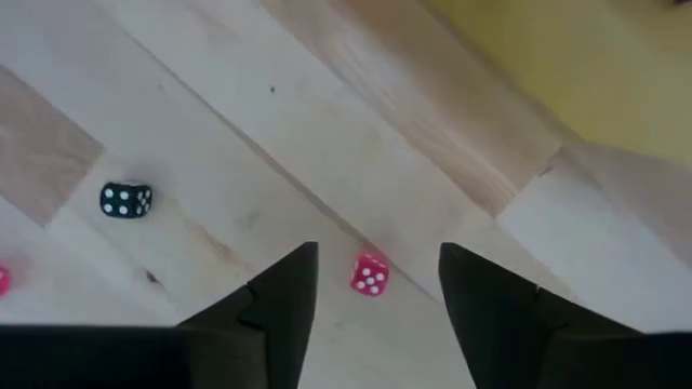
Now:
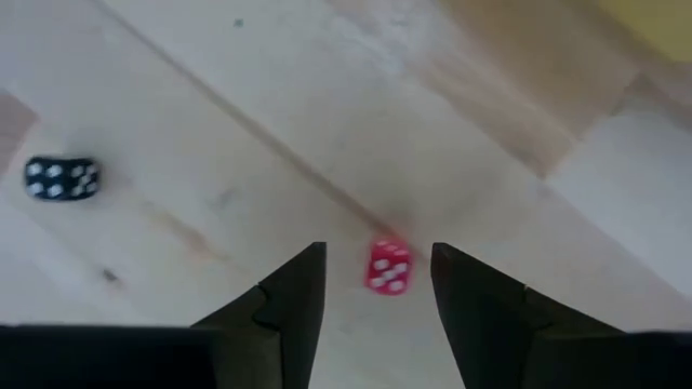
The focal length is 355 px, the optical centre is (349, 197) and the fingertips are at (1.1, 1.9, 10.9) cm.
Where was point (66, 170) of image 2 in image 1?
[133, 194]
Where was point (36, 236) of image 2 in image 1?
[95, 243]
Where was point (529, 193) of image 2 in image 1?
[483, 227]
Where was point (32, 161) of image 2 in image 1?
[106, 186]
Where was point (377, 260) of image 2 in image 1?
[362, 268]
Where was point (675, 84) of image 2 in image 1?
[587, 158]
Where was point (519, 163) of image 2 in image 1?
[476, 205]
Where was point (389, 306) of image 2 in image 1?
[372, 305]
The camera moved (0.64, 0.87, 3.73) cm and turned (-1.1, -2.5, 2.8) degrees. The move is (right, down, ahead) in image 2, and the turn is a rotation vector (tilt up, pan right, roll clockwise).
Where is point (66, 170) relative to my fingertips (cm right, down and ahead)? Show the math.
Match in image 1: (133, 194)
Lens distortion: small
Corrected for the turn = (133, 194) rotated by (1.1, 2.5, -2.8) degrees = (154, 197)
Parallax in x = 154 − 66 = 88 px
Pixels from centre = 154 − 349 = -195 px
Depth = (focal length × move right − pixels from centre × move ahead) ÷ parallax = (355 × 0.64 − (-195) × 3.73) ÷ 88 = (227.2 − (-727.35)) ÷ 88 = 954.55 ÷ 88 = 10.8 cm
Right of the camera = (x − centre x) × depth ÷ focal length = (66 − 349) × 10.8 ÷ 355 = -8.6 cm
Down from the camera = (y − centre y) × depth ÷ focal length = (170 − 197) × 10.8 ÷ 355 = -0.8 cm
From the fingertips = (right, down, depth) − fingertips = (-8.6, -0.8, 10.8) − (1.1, 1.9, 10.9) = (-9.7, -2.7, -0.1) cm
Between the fingers? no
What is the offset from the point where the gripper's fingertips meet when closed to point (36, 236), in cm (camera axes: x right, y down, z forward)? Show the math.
Match in image 1: (95, 243)
Lens distortion: small
Corrected for the turn = (95, 243) rotated by (1.1, 2.5, -2.8) degrees = (121, 246)
Parallax in x = 121 − 36 = 85 px
Pixels from centre = 121 − 349 = -228 px
Depth = (focal length × move right − pixels from centre × move ahead) ÷ parallax = (355 × 0.64 − (-228) × 3.73) ÷ 85 = (227.2 − (-850.44)) ÷ 85 = 1077.64 ÷ 85 = 12.7 cm
Right of the camera = (x − centre x) × depth ÷ focal length = (36 − 349) × 12.7 ÷ 355 = -11.2 cm
Down from the camera = (y − centre y) × depth ÷ focal length = (236 − 197) × 12.7 ÷ 355 = 1.4 cm
From the fingertips = (right, down, depth) − fingertips = (-11.2, 1.4, 12.7) − (1.1, 1.9, 10.9) = (-12.3, -0.5, 1.8) cm
Between the fingers? no
